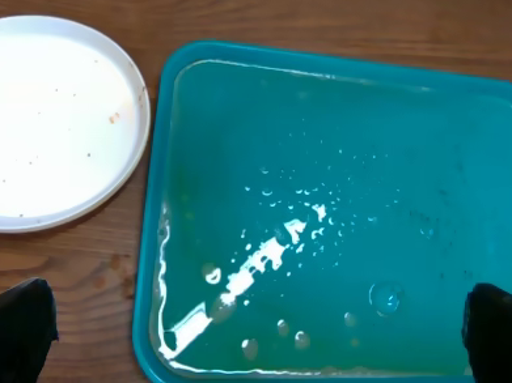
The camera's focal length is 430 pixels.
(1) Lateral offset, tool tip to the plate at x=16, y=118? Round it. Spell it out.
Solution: twenty centimetres to the left
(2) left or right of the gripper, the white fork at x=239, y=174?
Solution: not in this picture
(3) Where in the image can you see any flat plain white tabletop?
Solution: no flat plain white tabletop in view
